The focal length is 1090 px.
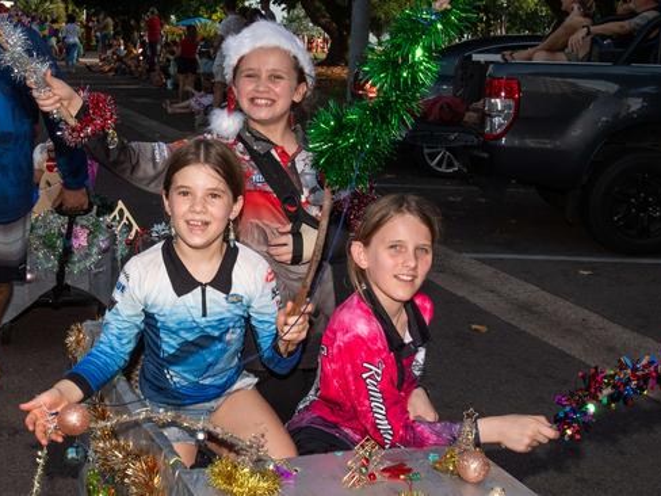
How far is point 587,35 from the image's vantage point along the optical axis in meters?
10.8

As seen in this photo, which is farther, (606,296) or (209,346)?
(606,296)

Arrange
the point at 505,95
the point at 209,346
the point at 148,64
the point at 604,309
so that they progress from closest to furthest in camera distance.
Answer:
the point at 209,346 < the point at 604,309 < the point at 505,95 < the point at 148,64

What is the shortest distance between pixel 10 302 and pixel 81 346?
2.68 metres

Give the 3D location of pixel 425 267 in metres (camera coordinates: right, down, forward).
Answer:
(0.30, 0.06, 3.41)

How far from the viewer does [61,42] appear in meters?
48.4

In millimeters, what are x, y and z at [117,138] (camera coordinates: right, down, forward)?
(-731, -374, 3736)

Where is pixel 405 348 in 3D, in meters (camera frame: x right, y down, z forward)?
(0.24, 0.32, 3.42)

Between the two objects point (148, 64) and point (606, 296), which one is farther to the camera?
point (148, 64)

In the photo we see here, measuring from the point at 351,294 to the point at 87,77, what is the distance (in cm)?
3495

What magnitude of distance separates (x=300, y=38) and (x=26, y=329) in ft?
11.5

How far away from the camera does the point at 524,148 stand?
368 inches

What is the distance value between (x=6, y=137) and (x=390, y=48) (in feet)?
8.40

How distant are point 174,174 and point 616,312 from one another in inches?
192

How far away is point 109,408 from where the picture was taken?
3.29 m

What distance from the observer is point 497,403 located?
5.81 metres

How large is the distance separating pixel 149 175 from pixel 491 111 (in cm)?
594

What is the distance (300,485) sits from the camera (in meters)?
2.66

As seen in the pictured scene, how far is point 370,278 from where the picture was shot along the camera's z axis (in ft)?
11.3

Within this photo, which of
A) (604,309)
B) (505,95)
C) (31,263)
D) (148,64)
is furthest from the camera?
(148,64)

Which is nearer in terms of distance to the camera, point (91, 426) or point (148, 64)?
point (91, 426)

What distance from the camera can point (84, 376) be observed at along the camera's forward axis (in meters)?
3.20

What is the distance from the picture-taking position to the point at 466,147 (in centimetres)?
970
